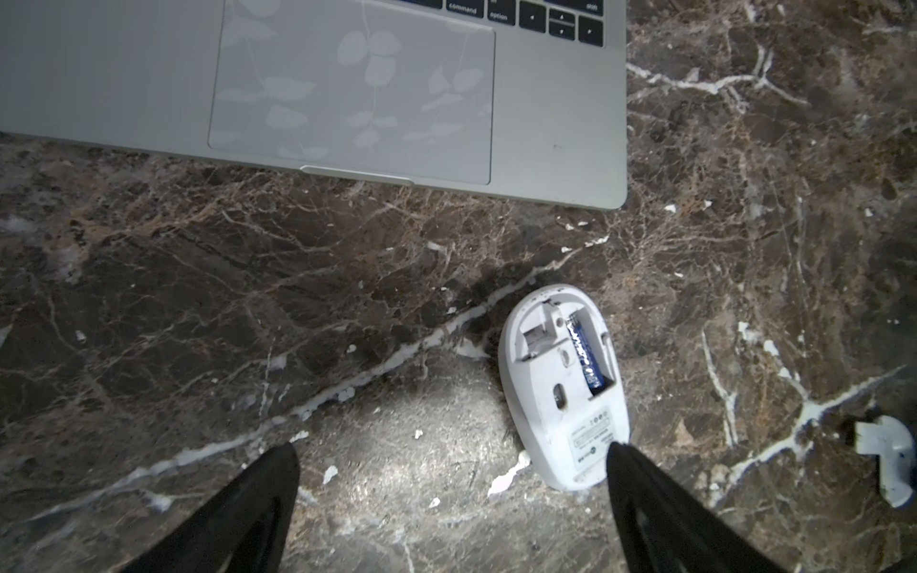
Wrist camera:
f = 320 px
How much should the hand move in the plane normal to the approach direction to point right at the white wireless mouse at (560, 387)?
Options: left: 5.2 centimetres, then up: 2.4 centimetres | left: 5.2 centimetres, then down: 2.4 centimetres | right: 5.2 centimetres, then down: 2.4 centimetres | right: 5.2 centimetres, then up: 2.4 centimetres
right: 5.2 centimetres, then down: 2.4 centimetres
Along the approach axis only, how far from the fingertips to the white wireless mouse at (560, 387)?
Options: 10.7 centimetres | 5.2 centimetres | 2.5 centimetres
5.2 centimetres
